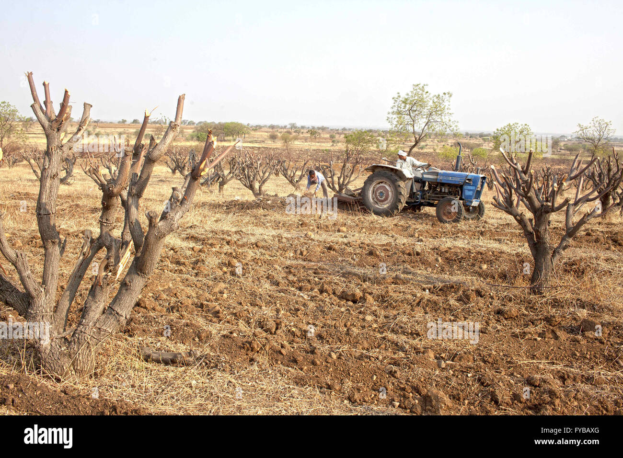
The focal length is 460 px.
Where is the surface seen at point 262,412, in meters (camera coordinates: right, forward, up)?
(-0.34, 3.22, -1.29)

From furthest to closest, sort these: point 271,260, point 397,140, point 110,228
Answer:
point 397,140, point 271,260, point 110,228

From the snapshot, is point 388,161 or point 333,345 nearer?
point 333,345

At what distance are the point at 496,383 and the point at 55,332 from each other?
345cm

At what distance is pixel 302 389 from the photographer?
3.53m

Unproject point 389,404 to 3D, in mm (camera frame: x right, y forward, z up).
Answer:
(577, 3396, -1300)

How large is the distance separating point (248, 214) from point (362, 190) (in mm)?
2830

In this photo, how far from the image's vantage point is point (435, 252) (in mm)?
7383

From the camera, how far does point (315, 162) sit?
57.0 feet

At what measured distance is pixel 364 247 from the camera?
7.76 metres

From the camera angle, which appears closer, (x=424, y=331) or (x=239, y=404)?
(x=239, y=404)

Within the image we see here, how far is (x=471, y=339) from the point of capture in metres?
4.39

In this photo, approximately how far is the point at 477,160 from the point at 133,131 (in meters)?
40.5

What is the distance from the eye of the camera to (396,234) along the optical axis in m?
9.17

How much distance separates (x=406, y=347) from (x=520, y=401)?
1.06 m

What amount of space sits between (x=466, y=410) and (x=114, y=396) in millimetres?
2556

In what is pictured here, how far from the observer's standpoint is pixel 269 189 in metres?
18.8

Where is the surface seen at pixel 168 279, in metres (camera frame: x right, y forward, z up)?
(-1.82, 5.86, -0.65)

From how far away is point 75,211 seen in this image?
1047cm

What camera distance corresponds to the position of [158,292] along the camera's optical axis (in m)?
5.34

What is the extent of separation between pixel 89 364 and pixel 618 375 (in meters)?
4.25
